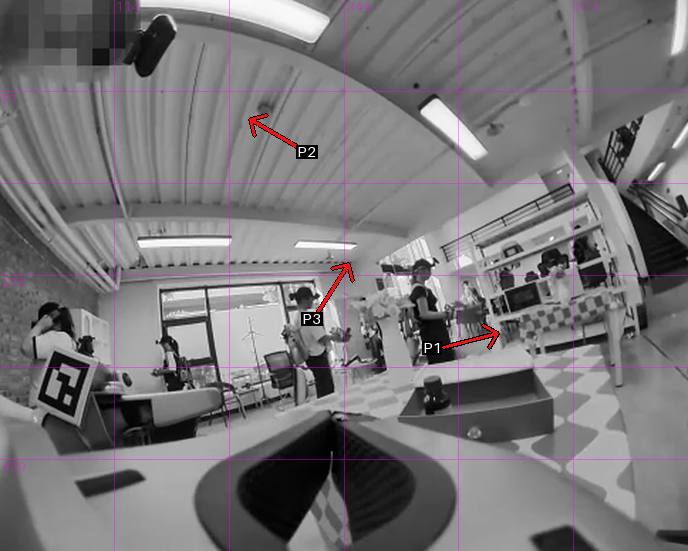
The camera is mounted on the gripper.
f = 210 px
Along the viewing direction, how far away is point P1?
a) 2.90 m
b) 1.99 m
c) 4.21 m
a
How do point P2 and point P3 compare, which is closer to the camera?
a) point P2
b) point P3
a
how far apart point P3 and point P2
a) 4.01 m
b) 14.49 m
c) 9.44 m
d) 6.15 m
a
